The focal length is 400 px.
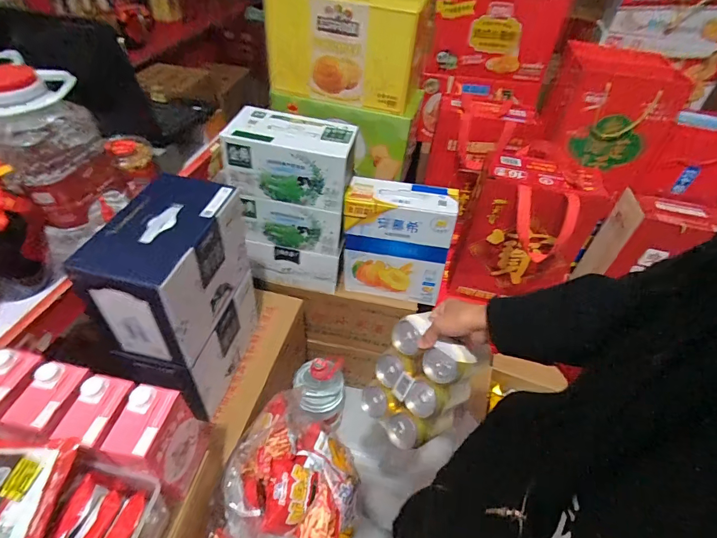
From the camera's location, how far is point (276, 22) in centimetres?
104.8

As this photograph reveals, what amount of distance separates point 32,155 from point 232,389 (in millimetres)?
593

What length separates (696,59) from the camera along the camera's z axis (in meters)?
1.238

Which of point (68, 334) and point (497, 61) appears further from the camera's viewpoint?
point (497, 61)

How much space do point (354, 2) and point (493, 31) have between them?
586 millimetres

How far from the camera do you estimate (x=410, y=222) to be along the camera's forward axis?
96.7 cm

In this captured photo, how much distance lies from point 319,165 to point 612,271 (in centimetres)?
89.7

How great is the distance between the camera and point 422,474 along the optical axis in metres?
1.295

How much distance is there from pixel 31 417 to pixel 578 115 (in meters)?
1.380

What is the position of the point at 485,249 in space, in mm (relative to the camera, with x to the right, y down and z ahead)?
(344, -52, 1074)

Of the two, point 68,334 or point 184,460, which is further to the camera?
point 68,334

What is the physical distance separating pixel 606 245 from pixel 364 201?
0.787 metres

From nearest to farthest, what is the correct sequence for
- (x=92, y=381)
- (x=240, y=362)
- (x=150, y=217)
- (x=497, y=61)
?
(x=92, y=381) → (x=150, y=217) → (x=240, y=362) → (x=497, y=61)

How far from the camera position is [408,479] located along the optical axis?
128.8 centimetres

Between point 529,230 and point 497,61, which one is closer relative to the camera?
point 529,230

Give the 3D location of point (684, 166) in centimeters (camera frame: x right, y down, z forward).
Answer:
(93.1, -29.2, 113.1)

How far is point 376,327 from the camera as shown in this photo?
4.080 ft

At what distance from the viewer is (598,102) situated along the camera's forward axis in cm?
108.5

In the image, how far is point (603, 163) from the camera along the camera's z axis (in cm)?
119.6

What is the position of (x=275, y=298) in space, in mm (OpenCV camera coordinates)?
(-232, 83, 1104)

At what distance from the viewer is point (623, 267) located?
3.682 feet

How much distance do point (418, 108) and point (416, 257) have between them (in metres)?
0.718

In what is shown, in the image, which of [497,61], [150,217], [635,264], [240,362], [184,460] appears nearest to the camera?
[184,460]
